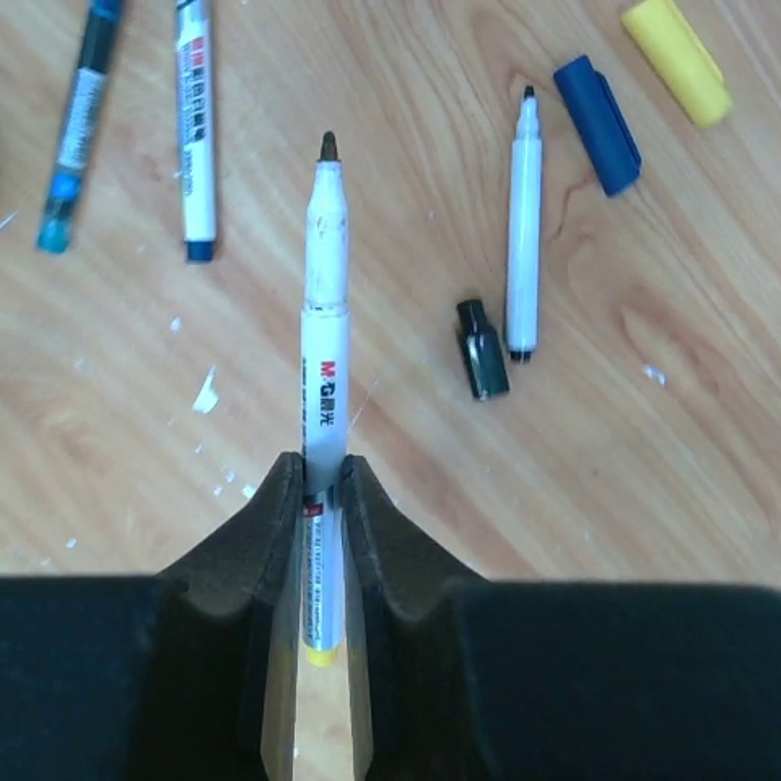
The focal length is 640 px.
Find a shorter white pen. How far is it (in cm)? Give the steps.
Pixel: (526, 155)
Edge pixels: (520, 362), (528, 87)
Span in pixels = √((528 - 520)² + (362 - 87)²) = 275 px
True span ≈ 8.6 cm
Distance = focal length × true span / span in pixels = 640 × 8.6 / 275 = 20.0 cm
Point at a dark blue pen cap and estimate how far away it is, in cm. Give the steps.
Pixel: (584, 90)
Edge pixels: (572, 62), (628, 186)
Span in pixels = √((628 - 572)² + (186 - 62)²) = 136 px
True span ≈ 4.1 cm
Distance = focal length × true span / span in pixels = 640 × 4.1 / 136 = 19.3 cm
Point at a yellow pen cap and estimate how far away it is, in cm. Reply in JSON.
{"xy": [650, 33], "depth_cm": 18.3}
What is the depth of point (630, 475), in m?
0.231
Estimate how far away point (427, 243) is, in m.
0.212
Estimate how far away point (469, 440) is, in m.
0.231
